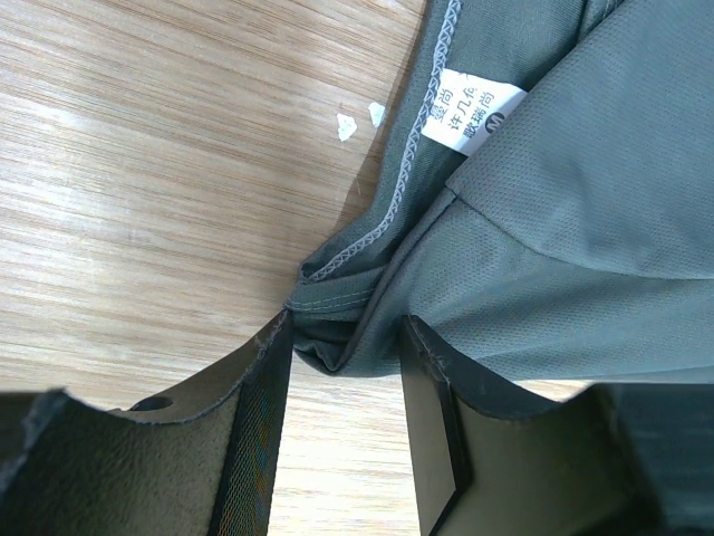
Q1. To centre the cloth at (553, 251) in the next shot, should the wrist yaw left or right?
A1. Right

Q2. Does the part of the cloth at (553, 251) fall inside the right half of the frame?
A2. Yes

